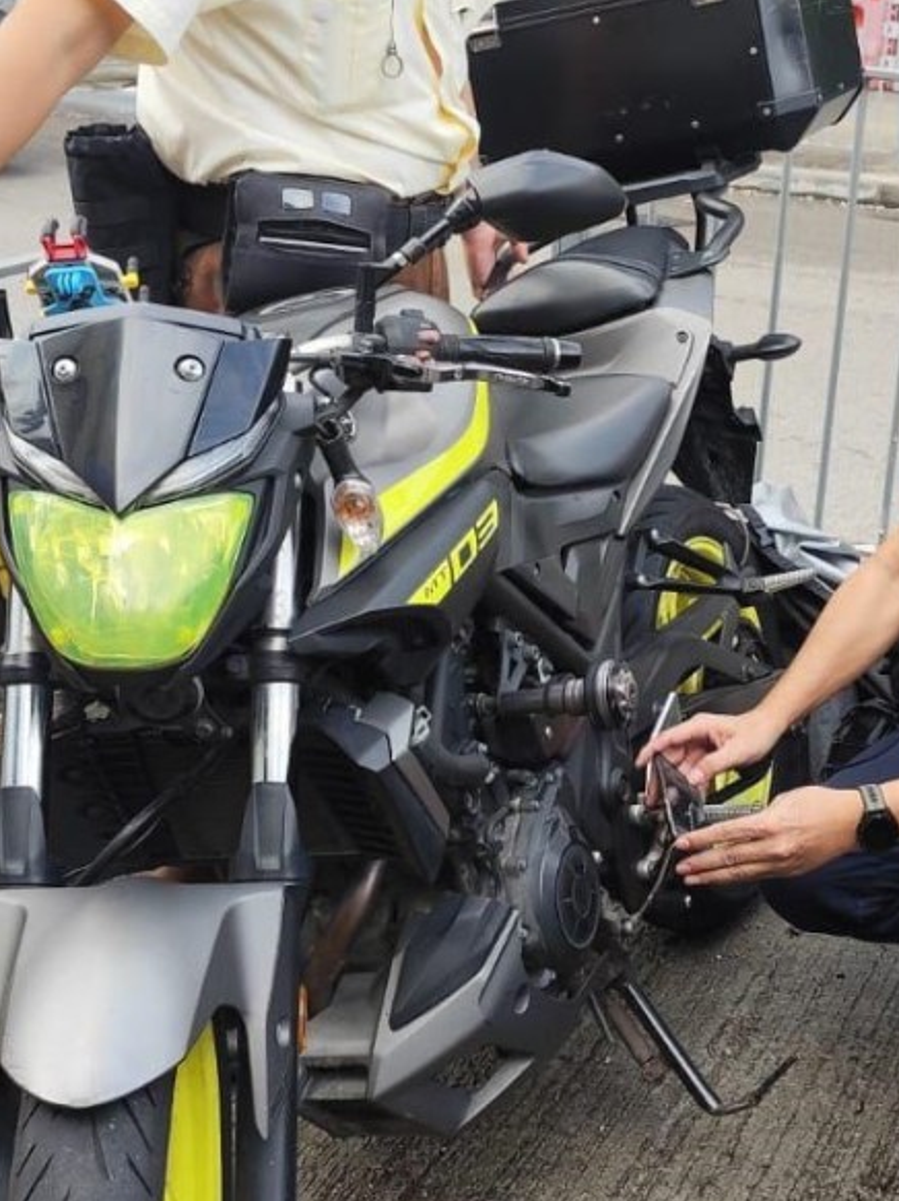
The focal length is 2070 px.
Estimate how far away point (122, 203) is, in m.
2.85
